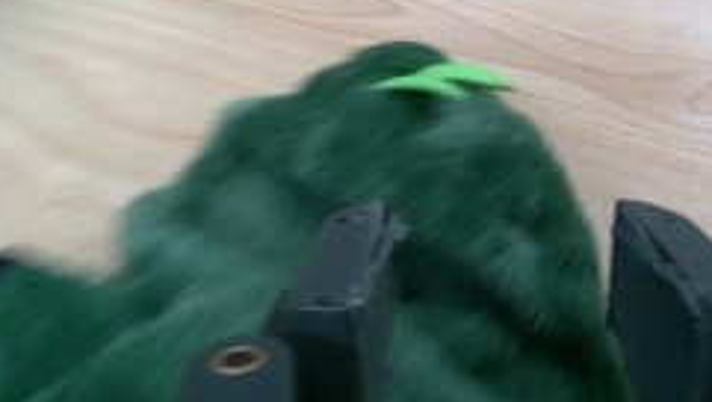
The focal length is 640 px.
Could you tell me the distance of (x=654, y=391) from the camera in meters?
0.08

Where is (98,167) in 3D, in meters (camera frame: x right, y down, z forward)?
(-0.080, -0.011, 0.219)

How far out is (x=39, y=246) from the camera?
20.8 cm

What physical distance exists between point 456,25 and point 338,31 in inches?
1.61

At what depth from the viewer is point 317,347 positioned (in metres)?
0.07

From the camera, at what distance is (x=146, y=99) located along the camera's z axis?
230 millimetres

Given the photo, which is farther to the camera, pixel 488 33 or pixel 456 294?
pixel 488 33

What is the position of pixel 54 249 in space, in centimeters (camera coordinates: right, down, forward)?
(-8.8, 1.5, 20.5)

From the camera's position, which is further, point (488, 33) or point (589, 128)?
point (488, 33)

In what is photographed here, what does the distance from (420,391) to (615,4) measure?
146 millimetres

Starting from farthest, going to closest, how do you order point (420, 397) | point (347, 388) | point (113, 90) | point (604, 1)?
point (113, 90) → point (604, 1) → point (420, 397) → point (347, 388)

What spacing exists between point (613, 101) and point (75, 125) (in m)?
0.18

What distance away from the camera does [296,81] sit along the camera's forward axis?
216 millimetres

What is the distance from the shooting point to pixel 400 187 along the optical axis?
0.490 ft

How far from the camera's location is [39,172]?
0.23 meters

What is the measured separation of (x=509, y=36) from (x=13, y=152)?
0.17m

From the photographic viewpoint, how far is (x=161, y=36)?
245 mm

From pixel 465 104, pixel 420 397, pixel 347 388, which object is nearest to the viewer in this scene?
pixel 347 388

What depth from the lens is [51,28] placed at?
0.27 meters

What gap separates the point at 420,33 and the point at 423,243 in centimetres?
9.9

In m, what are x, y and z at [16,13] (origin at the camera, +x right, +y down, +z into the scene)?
(-0.131, -0.073, 0.275)

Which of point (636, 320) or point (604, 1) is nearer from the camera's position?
point (636, 320)

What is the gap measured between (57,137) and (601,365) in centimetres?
19.2
